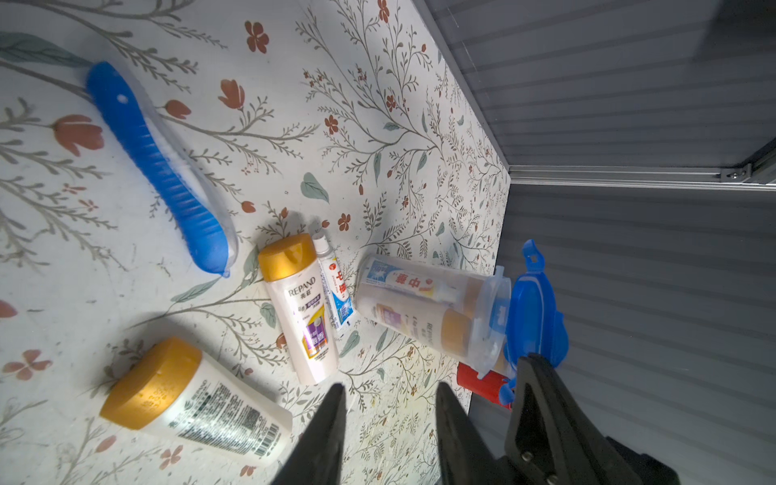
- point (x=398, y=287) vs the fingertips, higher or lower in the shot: higher
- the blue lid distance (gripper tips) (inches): 5.2
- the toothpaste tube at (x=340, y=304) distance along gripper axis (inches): 5.5
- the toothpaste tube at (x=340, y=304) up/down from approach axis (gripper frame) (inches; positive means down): 2.9
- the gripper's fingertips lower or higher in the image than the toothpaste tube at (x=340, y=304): lower
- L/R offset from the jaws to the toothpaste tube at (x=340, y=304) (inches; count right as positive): -1.7
